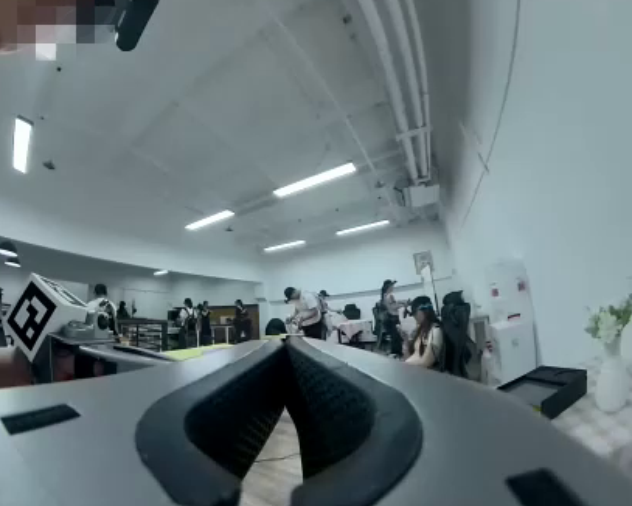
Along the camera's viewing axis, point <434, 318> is 1.93 meters out.
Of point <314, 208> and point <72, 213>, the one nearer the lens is point <72, 213>.
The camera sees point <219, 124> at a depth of 2.86 meters.
